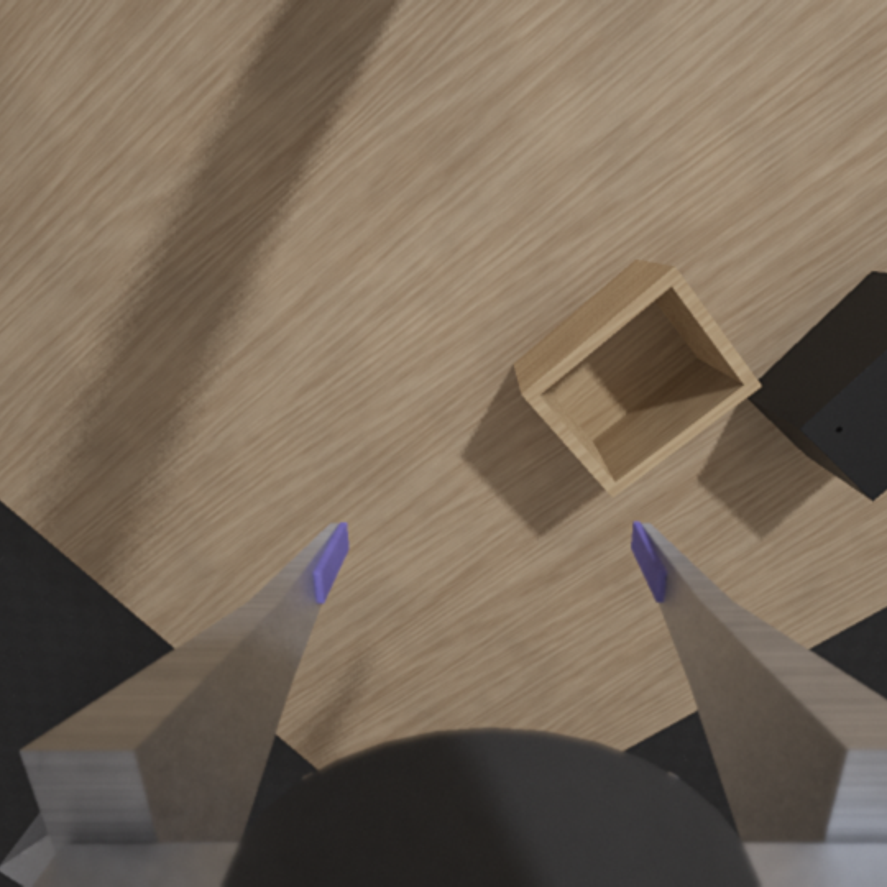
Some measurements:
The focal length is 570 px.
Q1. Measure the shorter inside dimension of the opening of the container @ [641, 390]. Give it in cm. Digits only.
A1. 7.0

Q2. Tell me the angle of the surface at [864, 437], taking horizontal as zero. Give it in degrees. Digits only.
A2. 0

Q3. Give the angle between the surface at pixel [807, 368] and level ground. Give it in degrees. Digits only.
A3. 90

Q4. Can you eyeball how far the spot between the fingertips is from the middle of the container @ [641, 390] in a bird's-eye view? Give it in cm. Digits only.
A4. 8.6

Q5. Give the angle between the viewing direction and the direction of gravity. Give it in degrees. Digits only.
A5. 21

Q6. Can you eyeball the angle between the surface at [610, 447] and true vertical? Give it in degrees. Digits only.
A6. 0

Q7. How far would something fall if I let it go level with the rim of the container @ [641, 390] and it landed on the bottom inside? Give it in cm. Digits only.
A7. 7.1

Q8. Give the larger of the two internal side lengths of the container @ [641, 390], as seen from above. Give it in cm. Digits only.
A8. 8.8

